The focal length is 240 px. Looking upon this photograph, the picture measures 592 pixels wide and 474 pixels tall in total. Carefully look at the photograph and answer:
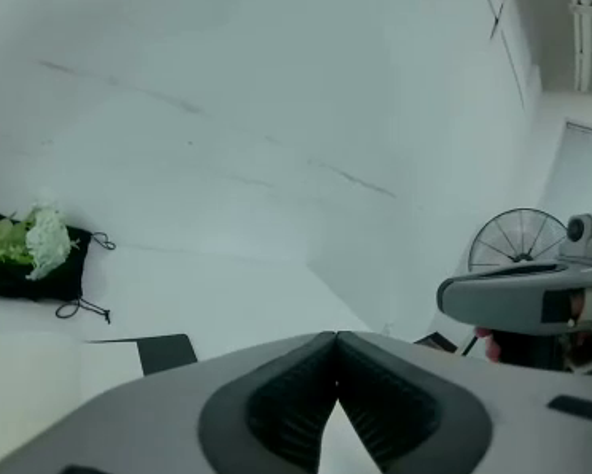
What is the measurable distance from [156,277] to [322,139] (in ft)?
1.649

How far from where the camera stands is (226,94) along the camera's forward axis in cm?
44.8

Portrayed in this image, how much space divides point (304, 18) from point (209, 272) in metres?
0.621

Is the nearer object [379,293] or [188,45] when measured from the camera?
[188,45]

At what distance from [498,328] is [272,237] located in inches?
23.28

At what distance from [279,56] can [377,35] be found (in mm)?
316

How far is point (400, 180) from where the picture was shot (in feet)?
2.697

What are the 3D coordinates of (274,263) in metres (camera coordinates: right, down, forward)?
(-0.063, 0.077, 0.704)

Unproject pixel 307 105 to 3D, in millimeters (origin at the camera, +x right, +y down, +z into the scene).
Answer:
(22, -322, 538)

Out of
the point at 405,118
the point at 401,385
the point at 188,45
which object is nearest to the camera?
the point at 401,385

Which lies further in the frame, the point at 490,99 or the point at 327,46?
the point at 490,99

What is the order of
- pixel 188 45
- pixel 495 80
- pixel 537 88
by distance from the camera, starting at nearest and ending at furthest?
1. pixel 188 45
2. pixel 495 80
3. pixel 537 88

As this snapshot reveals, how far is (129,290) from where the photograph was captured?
0.386 meters

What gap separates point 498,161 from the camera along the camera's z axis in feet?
4.092

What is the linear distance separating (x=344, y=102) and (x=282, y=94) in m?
0.183

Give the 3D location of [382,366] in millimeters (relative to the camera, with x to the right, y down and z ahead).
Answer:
(29, 47, 76)

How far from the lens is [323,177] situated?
0.657 m

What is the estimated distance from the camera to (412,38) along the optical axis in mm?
558

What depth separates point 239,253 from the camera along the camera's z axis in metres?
0.638

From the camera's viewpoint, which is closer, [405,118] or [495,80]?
[405,118]

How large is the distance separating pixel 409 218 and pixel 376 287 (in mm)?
349

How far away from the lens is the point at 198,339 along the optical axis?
0.359 meters

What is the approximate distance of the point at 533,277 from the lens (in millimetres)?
95
